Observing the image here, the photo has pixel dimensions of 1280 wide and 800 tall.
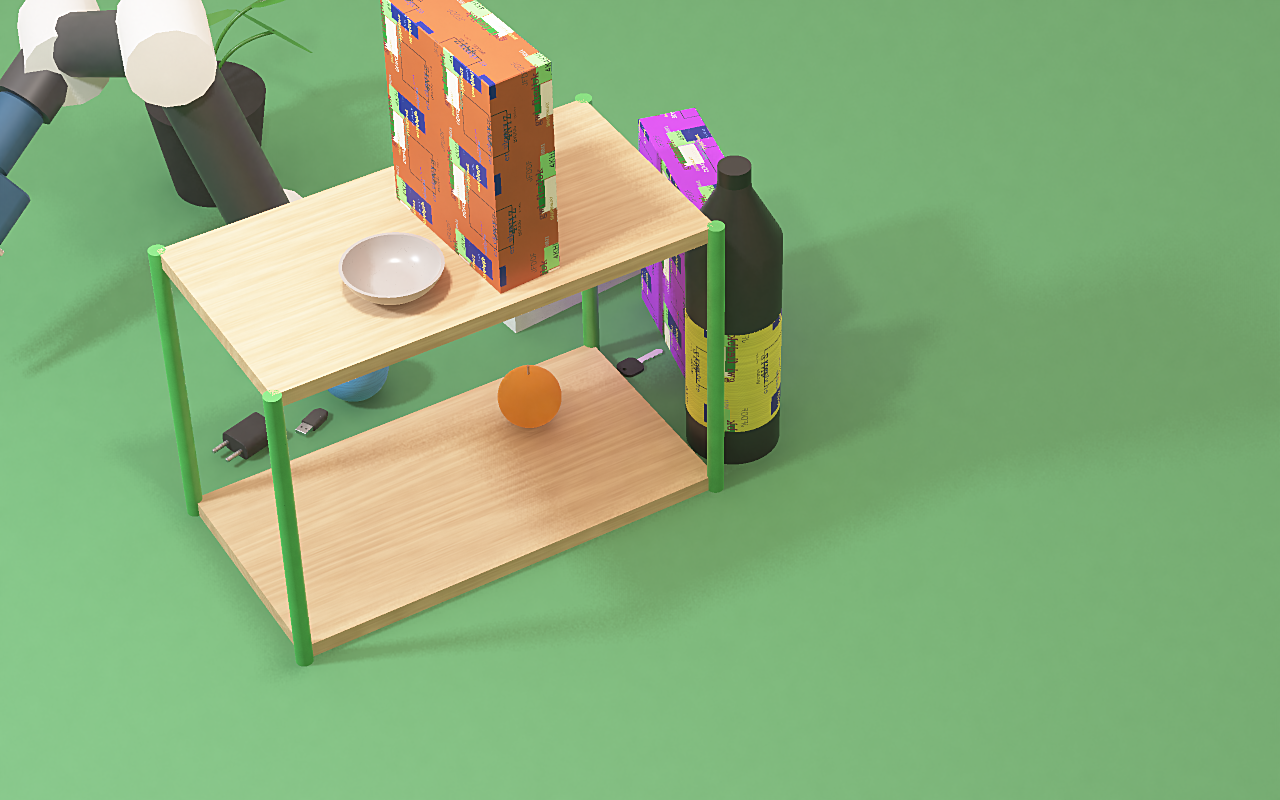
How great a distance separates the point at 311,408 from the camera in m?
2.88

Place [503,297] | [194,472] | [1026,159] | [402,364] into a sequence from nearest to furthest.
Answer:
1. [503,297]
2. [194,472]
3. [402,364]
4. [1026,159]

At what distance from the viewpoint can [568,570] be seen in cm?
271.1

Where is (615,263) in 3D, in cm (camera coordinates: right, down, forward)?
(-2.1, -11.5, 255.9)

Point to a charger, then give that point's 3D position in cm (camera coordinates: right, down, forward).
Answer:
(245, 437), at (-36.8, 3.5, 282.5)

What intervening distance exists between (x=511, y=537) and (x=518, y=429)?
0.15 metres

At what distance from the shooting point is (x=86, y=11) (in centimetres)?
281.0

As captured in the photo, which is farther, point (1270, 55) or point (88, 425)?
point (1270, 55)

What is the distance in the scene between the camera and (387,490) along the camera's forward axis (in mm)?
2773

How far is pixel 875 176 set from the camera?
10.344ft

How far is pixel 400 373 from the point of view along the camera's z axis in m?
2.92

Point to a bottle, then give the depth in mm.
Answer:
(742, 320), 2704 mm

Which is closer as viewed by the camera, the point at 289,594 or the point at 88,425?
the point at 289,594

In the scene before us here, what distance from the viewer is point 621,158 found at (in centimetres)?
267.2

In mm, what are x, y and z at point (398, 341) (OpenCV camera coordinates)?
(-198, -48, 2484)

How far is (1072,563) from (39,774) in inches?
36.24

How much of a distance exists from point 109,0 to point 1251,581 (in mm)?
1493

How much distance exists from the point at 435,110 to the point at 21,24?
0.57 m

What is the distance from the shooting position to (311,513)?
108.31 inches
